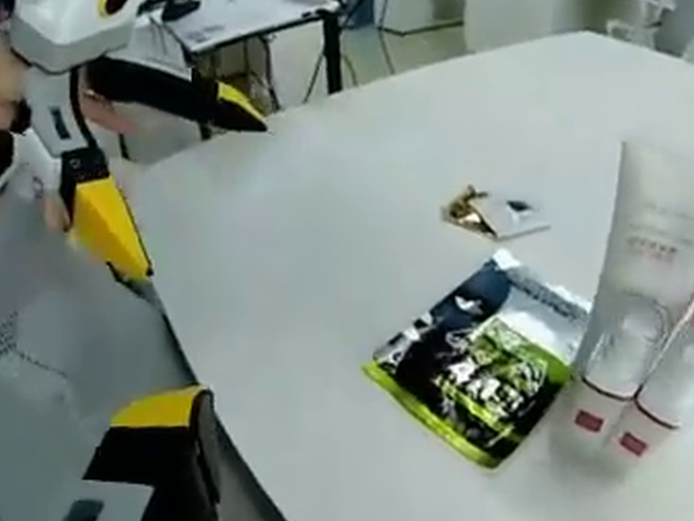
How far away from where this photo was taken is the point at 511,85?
653 mm

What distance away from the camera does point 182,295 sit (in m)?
0.375

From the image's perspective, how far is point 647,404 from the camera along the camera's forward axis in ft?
0.509

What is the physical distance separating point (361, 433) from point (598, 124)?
0.533 metres

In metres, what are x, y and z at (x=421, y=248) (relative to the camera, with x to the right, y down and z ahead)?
(0.065, -0.011, 0.382)

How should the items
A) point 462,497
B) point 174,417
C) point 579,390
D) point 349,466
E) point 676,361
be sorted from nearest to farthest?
point 174,417 < point 676,361 < point 579,390 < point 462,497 < point 349,466

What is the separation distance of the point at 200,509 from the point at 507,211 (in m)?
0.391

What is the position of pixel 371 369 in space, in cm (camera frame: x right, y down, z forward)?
(1.5, 7.5, 29.7)

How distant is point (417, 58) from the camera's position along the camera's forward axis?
9.410 ft

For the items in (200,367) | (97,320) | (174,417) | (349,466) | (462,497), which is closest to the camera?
(174,417)

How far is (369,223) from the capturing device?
0.418m

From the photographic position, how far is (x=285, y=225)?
431 millimetres

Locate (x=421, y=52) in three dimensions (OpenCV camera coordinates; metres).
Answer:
(0.500, -1.545, 2.958)

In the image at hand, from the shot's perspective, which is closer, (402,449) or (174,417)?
(174,417)

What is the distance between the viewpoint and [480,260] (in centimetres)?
36.2

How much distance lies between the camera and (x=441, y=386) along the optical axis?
10.89 inches

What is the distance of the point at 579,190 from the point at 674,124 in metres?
0.300

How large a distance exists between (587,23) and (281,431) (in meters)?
2.892

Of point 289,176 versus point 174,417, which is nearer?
point 174,417

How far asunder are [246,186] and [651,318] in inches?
17.02

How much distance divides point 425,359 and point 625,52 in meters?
0.966

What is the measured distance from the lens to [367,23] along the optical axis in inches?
140.14
